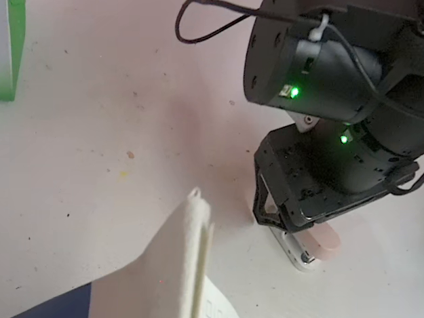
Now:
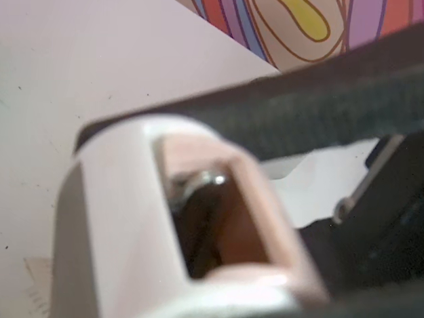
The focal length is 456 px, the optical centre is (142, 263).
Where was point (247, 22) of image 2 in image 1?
out of view
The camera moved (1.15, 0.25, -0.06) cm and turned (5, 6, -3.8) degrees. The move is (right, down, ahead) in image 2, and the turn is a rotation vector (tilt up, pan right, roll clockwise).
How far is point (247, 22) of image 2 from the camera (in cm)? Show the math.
Same point in image 1: out of view, so can't triangulate
Depth by eye ≈ 62.4 cm
